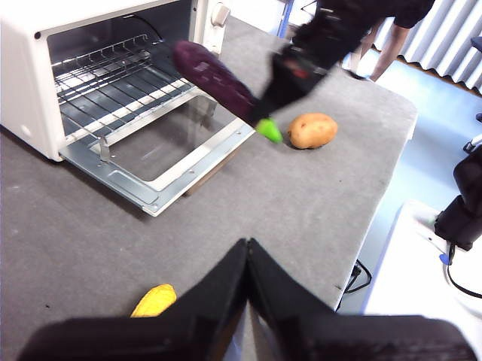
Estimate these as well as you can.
Operator: How wide do my fingers need to spread to hold the potato near x=312, y=131?
(A) 109 mm
(B) 63 mm
Robot: (B) 63 mm
Operator: What's the span of the potato near x=312, y=131 along its longest direction?
(A) 59 mm
(B) 39 mm
(C) 90 mm
(D) 25 mm
Robot: (C) 90 mm
Operator: Please determine how far apart the eggplant near x=215, y=80 and the potato near x=312, y=131 are.
(A) 243 mm
(B) 449 mm
Robot: (A) 243 mm
